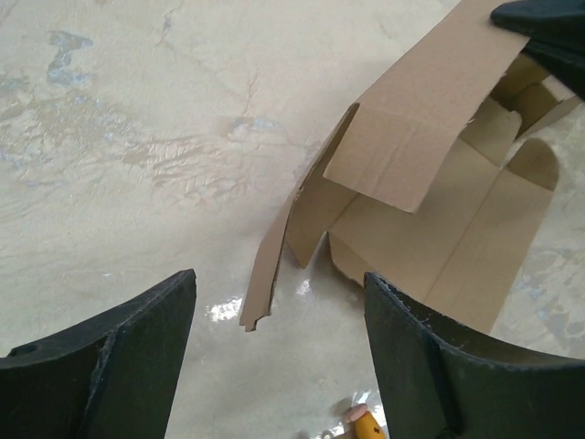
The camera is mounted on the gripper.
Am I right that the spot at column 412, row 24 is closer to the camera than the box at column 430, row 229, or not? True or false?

false

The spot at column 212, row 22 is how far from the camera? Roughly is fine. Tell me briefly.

The distance from the camera to the spot at column 212, row 22 is 333 mm.

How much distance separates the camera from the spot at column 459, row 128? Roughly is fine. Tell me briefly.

The camera sees the spot at column 459, row 128 at a depth of 149 mm.

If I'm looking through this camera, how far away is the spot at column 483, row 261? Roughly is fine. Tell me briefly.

The distance from the camera to the spot at column 483, row 261 is 294 mm.

